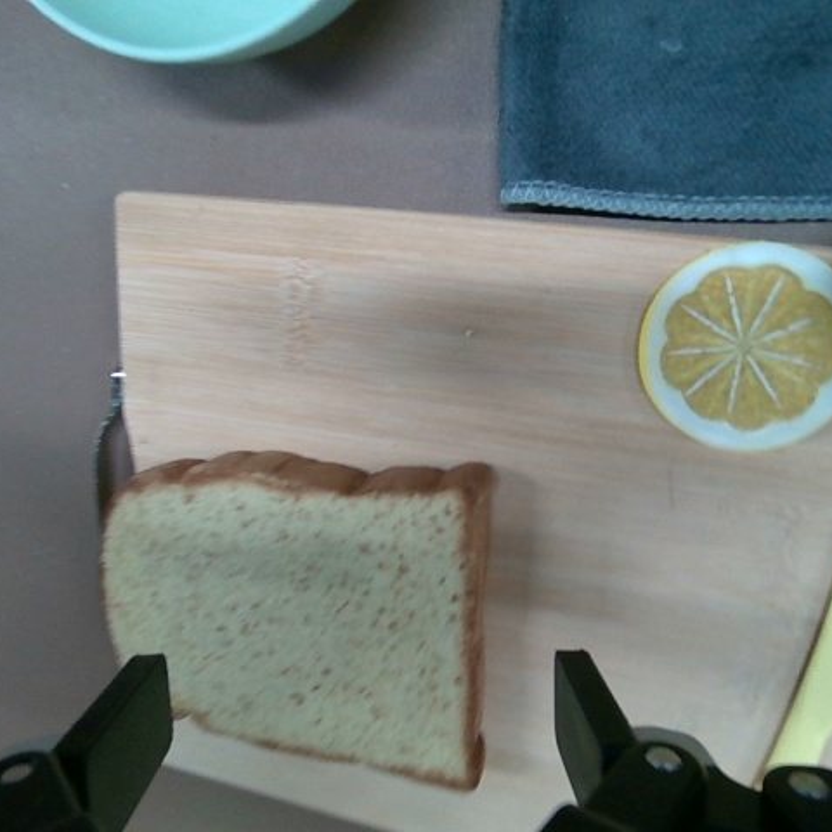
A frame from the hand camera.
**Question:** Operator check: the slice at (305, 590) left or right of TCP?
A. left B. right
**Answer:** A

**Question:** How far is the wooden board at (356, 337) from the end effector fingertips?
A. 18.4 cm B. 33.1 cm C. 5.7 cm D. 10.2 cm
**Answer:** D

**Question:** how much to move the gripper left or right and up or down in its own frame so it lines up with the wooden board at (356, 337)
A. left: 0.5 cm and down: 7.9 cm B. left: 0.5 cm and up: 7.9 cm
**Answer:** B

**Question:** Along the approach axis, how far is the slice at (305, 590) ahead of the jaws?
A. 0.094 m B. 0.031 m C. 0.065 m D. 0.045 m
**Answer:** C

